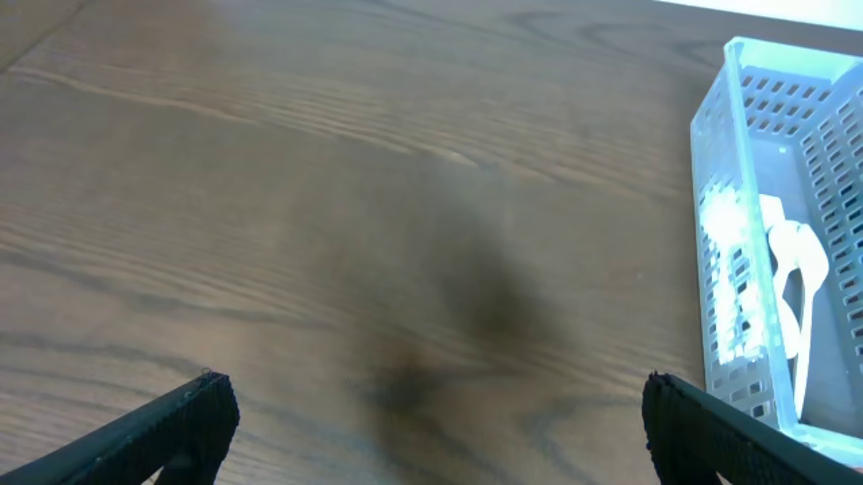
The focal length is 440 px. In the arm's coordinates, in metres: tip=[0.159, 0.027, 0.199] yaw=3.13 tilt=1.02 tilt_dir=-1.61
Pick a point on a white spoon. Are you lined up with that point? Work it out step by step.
White spoon: at (813, 263)
Going straight down, the gripper lands at: (418, 477)
Offset right in the picture ≈ 0.311 m
Offset up in the picture ≈ 0.151 m
Picture right, in the arm's axes = (cos(yaw), sin(yaw)) = (cos(3.13), sin(3.13)) = (-1.000, 0.012)
Picture up, in the arm's axes = (-sin(yaw), cos(yaw)) = (-0.012, -1.000)
Move = offset right × picture right + offset up × picture up = 0.311 × (-1.000, 0.012) + 0.151 × (-0.012, -1.000) = (-0.313, -0.147) m
Target = tip + move = (0.159, 0.027) + (-0.313, -0.147) = (-0.154, -0.120) m
Distance to move = √((-0.313)² + (-0.147)²) = 0.346 m
Lined up (within 0.02 m)? 0.346 ≥ 0.02, so no
